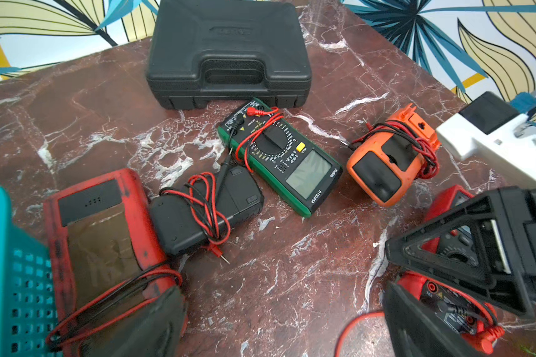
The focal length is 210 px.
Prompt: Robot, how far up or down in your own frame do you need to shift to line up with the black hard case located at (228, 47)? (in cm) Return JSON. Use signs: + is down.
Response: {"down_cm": -10.6}

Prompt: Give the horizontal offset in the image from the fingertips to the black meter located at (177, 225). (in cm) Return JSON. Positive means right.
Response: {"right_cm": -11.2}

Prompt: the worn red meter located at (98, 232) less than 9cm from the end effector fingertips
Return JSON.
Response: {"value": false}

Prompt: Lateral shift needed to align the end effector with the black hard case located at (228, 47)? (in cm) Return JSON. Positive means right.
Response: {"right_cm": -8.2}

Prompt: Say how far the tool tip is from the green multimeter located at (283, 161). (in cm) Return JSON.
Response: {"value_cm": 19.6}

